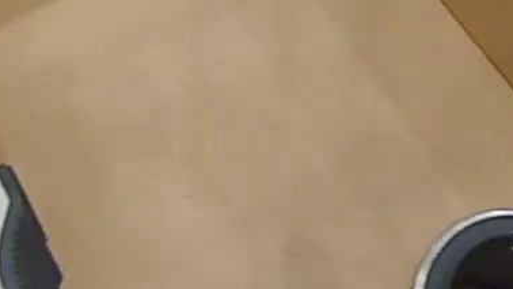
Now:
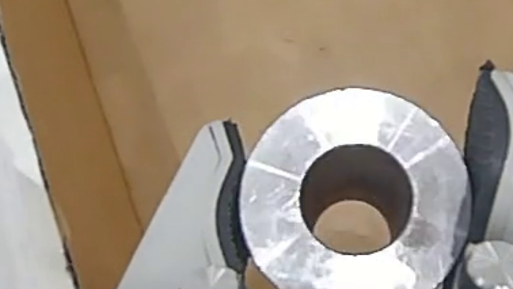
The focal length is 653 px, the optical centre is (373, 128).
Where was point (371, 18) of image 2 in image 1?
[268, 163]
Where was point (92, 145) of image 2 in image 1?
out of view
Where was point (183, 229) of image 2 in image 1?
moved
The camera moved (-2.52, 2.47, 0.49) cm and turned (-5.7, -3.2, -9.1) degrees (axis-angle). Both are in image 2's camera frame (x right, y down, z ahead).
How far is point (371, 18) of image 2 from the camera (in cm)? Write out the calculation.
Match in image 1: (268, 163)
Lens distortion: small
Without the rotation = (268, 163) rotated by (5.7, 3.2, 9.1) degrees = (306, 84)
Shift in y = 84 - 18 = 66 px
Pixels from centre = 84 - 128 = -44 px
Depth = (focal length · move down - pixels from centre · move ahead) / shift = (653 · 2.47 - (-44) · 0.49) / 66 = (1612.91 - (-21.56)) / 66 = 1634.47 / 66 = 24.8 cm
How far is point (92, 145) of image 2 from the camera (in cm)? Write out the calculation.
Match in image 1: out of view, so can't triangulate
Depth by eye ≈ 20.5 cm
